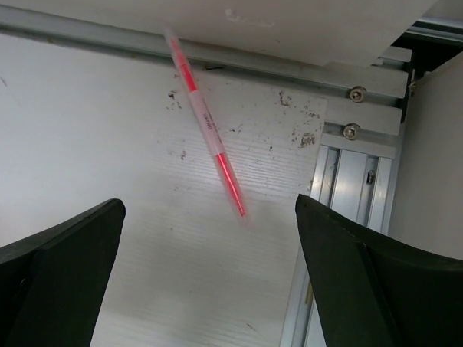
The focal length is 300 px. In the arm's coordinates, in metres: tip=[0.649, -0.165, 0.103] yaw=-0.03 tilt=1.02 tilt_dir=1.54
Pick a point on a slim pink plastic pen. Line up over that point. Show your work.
Slim pink plastic pen: pixel (205, 125)
Spot straight below the gripper: (214, 205)
Gap right in the picture: about -0.005 m
Gap up in the picture: about 0.058 m
Picture right, in the arm's axes = (cos(yaw), sin(yaw)) = (cos(-0.03), sin(-0.03)) = (1.000, -0.030)
Picture up, in the arm's axes = (-sin(yaw), cos(yaw)) = (0.030, 1.000)
Move = gap right * picture right + gap up * picture up = -0.005 * (1.000, -0.030) + 0.058 * (0.030, 1.000) = (-0.003, 0.058) m
Target = tip + move = (0.649, -0.165) + (-0.003, 0.058) = (0.646, -0.107) m
Length of the move = sqrt((-0.003)^2 + 0.058^2) = 0.058 m
Lined up to begin with (within 0.02 m)? 0.058 >= 0.02, so no
